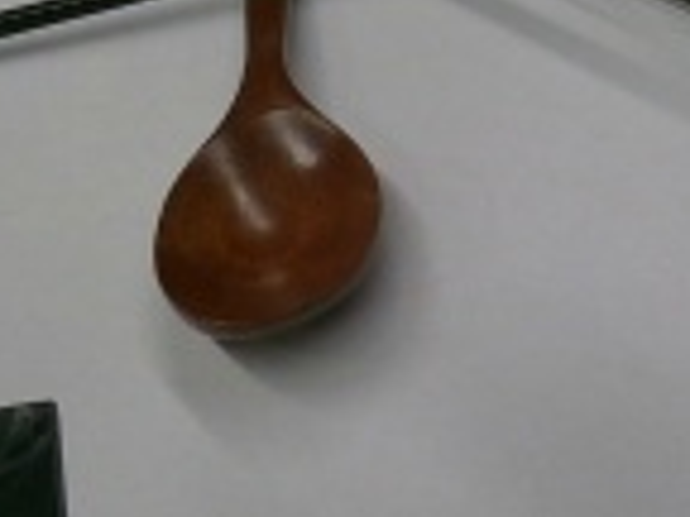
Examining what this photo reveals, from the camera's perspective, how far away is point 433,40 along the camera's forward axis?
9.61 inches

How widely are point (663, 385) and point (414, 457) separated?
4.1cm

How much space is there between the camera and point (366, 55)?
245 mm

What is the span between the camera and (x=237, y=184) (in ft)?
0.617

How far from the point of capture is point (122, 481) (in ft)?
0.555

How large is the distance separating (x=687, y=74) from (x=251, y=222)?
0.332 feet

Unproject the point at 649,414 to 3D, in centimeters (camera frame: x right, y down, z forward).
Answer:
(4.8, 2.4, 15.7)

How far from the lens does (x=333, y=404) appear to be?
17.2 cm

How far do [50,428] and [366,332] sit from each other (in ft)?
0.340

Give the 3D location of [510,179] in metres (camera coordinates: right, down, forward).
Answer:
(0.033, -0.015, 0.204)

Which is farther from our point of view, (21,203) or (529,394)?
(21,203)

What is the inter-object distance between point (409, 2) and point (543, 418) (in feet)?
0.427

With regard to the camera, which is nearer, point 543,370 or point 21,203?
point 543,370

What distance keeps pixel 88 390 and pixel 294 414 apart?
0.038 meters

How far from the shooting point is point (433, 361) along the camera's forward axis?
17.4 cm

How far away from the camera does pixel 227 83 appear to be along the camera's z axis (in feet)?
0.808

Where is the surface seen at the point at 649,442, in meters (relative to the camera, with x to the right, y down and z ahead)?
(0.047, 0.028, 0.153)

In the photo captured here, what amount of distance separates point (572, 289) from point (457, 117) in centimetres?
5.7

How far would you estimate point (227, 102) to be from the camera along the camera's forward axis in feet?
0.793

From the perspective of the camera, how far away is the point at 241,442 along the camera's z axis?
17.0 centimetres
